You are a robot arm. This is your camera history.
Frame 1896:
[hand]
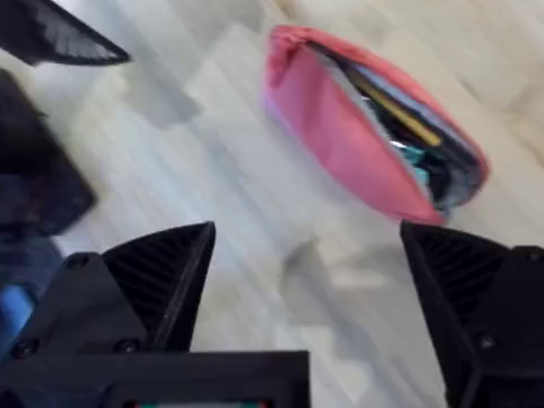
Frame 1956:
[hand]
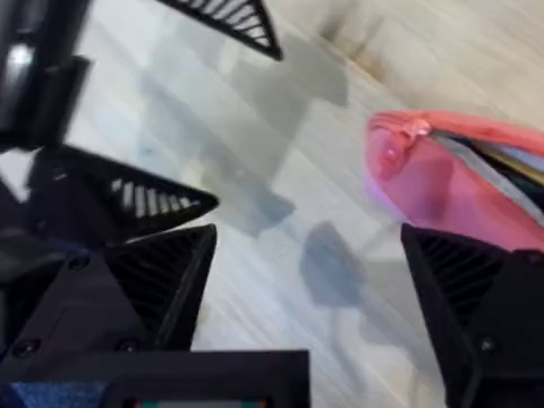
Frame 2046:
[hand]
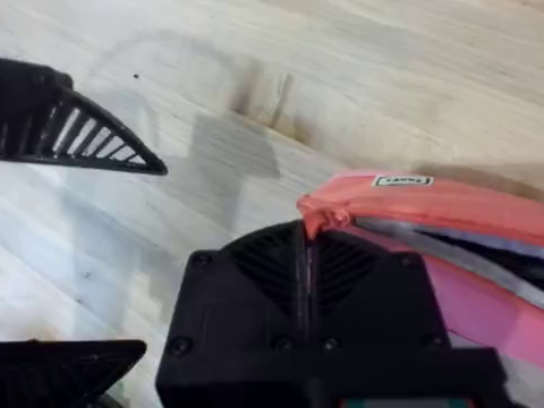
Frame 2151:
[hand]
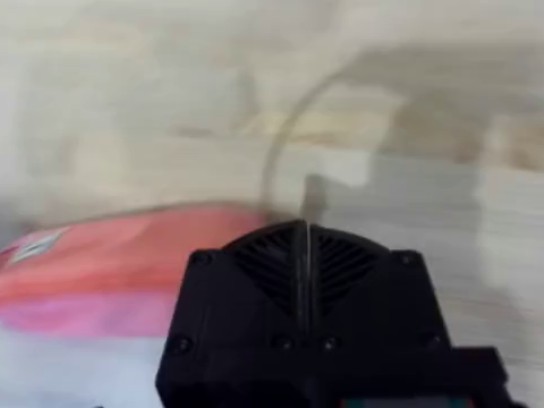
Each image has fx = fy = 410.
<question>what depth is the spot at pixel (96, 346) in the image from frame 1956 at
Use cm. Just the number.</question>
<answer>11.5</answer>
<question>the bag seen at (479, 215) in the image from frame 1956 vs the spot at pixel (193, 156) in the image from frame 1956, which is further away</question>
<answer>spot at pixel (193, 156) in the image from frame 1956</answer>
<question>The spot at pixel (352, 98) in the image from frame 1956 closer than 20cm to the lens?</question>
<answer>no</answer>
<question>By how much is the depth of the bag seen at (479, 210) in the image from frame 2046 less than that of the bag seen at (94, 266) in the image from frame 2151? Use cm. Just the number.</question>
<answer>3.8</answer>
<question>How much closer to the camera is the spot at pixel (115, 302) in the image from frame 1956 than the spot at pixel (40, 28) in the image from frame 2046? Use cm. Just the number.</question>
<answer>30.0</answer>
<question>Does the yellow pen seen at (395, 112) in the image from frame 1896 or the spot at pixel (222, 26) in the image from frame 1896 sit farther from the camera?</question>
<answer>spot at pixel (222, 26) in the image from frame 1896</answer>
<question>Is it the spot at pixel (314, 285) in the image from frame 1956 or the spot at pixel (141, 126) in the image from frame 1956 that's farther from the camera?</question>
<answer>spot at pixel (141, 126) in the image from frame 1956</answer>
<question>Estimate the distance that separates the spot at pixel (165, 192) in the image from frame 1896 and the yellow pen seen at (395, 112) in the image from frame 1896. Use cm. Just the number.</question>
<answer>25.4</answer>
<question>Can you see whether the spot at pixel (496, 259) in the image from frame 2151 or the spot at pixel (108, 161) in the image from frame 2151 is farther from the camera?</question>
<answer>spot at pixel (108, 161) in the image from frame 2151</answer>
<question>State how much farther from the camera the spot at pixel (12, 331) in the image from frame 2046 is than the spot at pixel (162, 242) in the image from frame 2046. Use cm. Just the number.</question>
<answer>7.0</answer>
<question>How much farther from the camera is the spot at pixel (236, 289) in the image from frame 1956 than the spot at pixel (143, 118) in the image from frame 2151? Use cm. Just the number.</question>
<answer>10.0</answer>
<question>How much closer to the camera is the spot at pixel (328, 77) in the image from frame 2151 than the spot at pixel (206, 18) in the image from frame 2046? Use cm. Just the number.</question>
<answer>8.5</answer>
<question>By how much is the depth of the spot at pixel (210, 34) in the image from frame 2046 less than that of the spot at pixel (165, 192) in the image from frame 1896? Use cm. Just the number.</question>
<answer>10.1</answer>
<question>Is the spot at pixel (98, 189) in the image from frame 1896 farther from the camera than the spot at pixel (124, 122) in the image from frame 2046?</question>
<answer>yes</answer>
